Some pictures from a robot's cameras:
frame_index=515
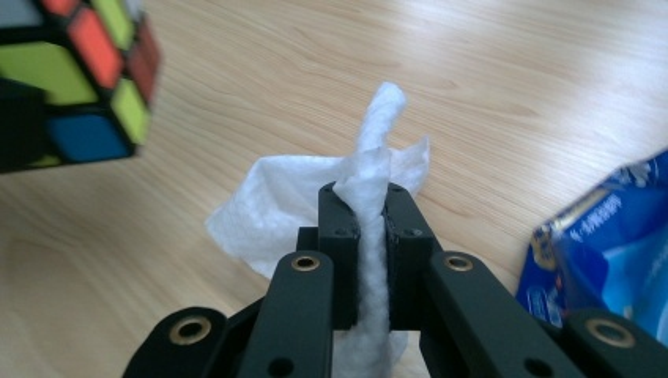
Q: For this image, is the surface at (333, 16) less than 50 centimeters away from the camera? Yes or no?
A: Yes.
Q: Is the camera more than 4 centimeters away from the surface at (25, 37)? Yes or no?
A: Yes.
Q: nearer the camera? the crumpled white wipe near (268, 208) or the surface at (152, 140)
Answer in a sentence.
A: Looking at the crumpled white wipe near (268, 208) and the surface at (152, 140), the camera sits closer to the crumpled white wipe near (268, 208).
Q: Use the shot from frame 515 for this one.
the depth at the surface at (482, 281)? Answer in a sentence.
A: The camera sees the surface at (482, 281) at a depth of 6 centimeters.
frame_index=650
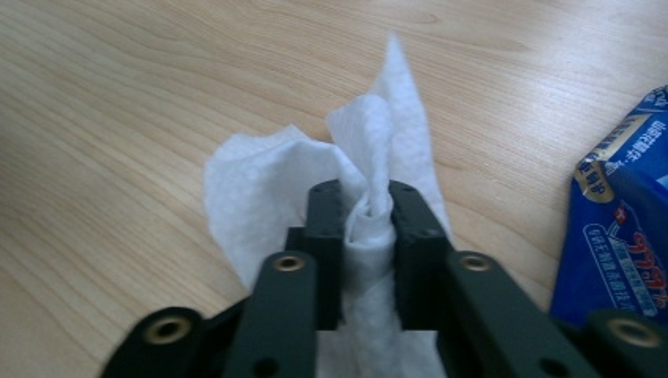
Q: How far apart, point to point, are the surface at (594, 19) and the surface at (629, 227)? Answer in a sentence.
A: The direct distance between the surface at (594, 19) and the surface at (629, 227) works out to 15 centimeters.
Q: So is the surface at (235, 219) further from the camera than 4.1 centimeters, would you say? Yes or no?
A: Yes.
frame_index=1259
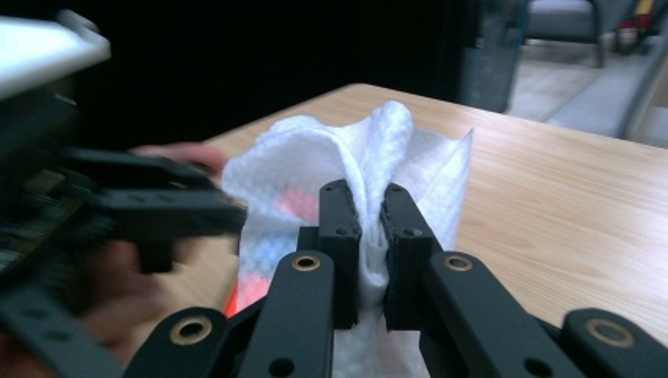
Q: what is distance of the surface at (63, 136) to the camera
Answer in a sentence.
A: Looking through the camera, the surface at (63, 136) is about 11 centimeters away.
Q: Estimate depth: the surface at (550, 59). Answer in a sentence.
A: From where the picture was taken, the surface at (550, 59) is about 290 centimeters away.
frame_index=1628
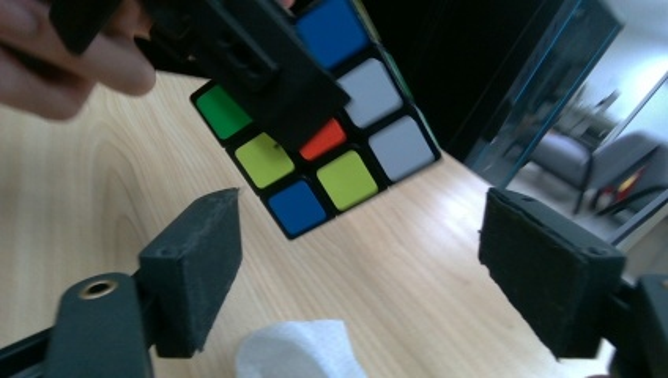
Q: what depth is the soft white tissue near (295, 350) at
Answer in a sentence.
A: The range from the camera to the soft white tissue near (295, 350) is 17 centimeters.
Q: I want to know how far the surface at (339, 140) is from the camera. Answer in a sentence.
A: The image puts the surface at (339, 140) at a depth of 10 centimeters.
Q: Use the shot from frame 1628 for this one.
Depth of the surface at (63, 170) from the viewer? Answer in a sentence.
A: Judging by eye, the surface at (63, 170) is 22 centimeters from the camera.
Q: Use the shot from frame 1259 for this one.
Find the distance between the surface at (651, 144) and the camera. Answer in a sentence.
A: The depth of the surface at (651, 144) is 130 centimeters.
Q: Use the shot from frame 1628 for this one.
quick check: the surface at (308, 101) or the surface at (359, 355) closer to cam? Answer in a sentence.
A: Checking the surface at (308, 101) against the surface at (359, 355), the one with less depth is the surface at (308, 101).
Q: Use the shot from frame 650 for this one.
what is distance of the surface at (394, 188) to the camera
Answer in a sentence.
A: From the lens, the surface at (394, 188) is about 9 centimeters away.
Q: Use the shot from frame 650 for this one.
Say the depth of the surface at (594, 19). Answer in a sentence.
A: The surface at (594, 19) lies at roughly 19 centimeters from the camera.
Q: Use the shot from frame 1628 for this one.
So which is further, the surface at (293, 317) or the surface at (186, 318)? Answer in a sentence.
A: For the surface at (293, 317) versus the surface at (186, 318), the deeper object is the surface at (293, 317).
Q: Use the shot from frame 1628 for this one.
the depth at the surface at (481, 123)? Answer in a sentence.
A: The surface at (481, 123) has a depth from the camera of 133 centimeters.
